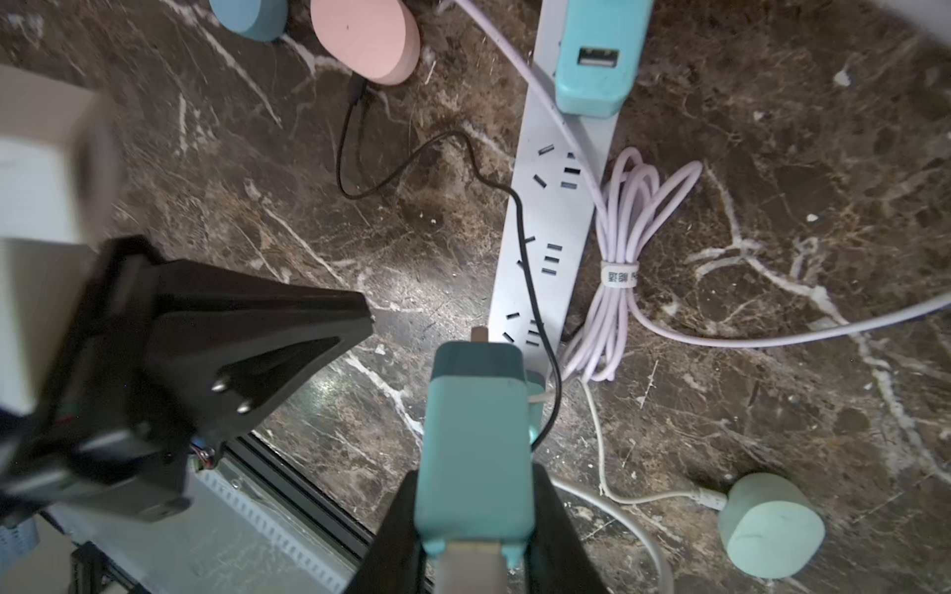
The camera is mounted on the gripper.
Could a parallel gripper set to 0.1 meters close around the mint oval case @ [769, 524]? Answer yes or no.
Answer: yes
From where the camera stands, is the teal charger @ [475, 436] or the white power strip @ [553, 217] closer?
Answer: The teal charger @ [475, 436] and the white power strip @ [553, 217] differ in depth, and the closer of them is the teal charger.
How far off is the pink oval case @ [365, 38] from whoever took this picture? Measure in m.
Answer: The pink oval case @ [365, 38] appears at a camera distance of 0.178 meters.
